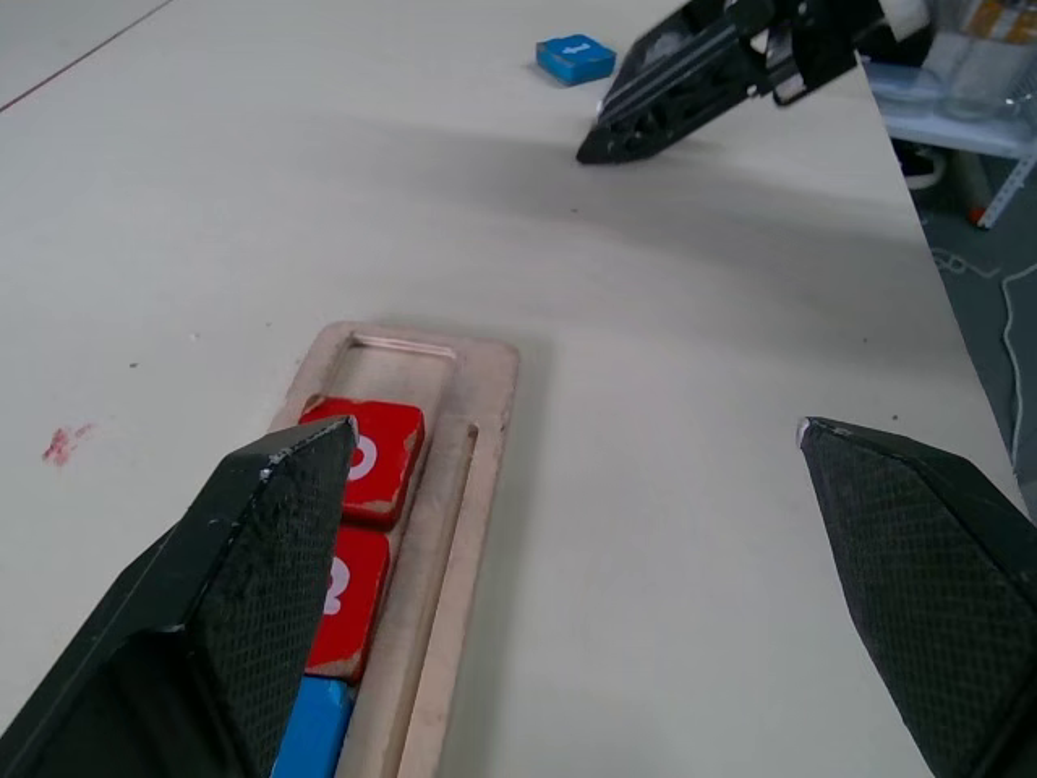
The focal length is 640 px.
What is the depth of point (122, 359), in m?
0.174
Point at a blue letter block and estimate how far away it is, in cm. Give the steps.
Position in the image: (576, 59)
Edges: (540, 66), (615, 53)
Apparent span = √((615 − 540)² + (66 − 53)²) = 76 px
Physical span ≈ 3.7 cm
Distance = focal length × physical span / apparent span = 640 × 3.7 / 76 = 31.2 cm
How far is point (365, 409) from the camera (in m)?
0.164
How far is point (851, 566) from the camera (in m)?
0.088
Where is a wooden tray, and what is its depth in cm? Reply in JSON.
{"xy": [470, 487], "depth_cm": 15.4}
